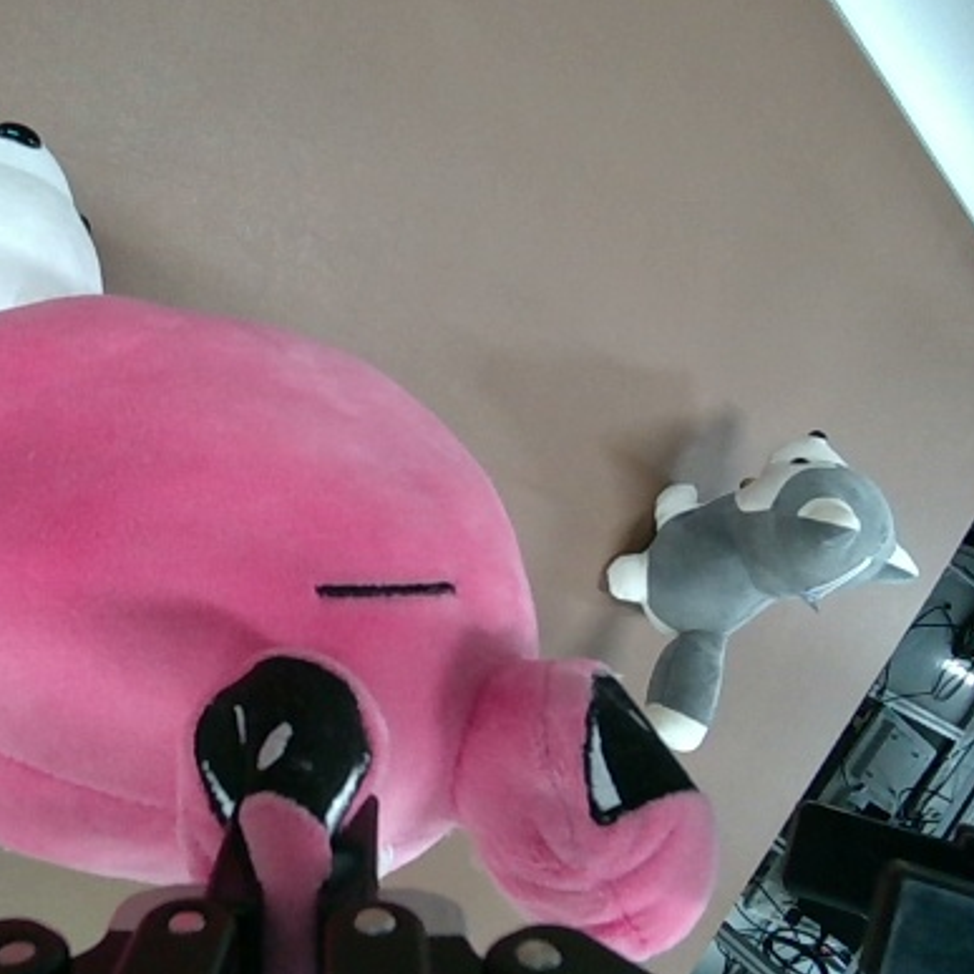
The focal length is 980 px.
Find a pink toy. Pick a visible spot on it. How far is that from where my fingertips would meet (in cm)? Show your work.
Where the fingertips would meet: at (304, 888), depth ~ 16.4 cm
Pink toy: at (119, 572), depth ~ 17.4 cm
Ahead = object depth - fingertip depth = 17.4 - 16.4 = 1.0 cm
Right of the fingertips ~ -3.3 cm
Down from the fingertips ~ -5.3 cm
Distance = sqrt(ahead**2 + right**2 + down**2) = sqrt(1.0**2 + (-3.3)**2 + (-5.3)**2) = 6.3 cm
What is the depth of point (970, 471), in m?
1.07
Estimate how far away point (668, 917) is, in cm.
16.5
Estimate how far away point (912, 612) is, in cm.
112.4
